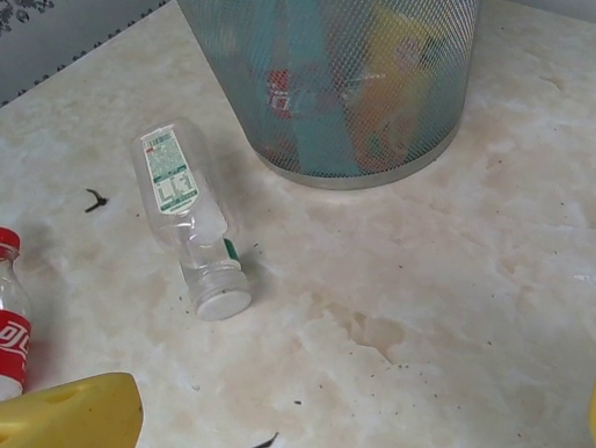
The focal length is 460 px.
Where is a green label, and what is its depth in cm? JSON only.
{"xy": [169, 171], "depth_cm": 34.3}
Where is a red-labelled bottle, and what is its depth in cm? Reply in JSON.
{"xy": [1, 329], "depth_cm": 29.8}
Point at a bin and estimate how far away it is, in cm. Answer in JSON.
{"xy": [340, 67], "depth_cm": 28.6}
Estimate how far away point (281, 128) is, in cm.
34.2
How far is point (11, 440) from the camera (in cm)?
6.6
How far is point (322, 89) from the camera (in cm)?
30.0
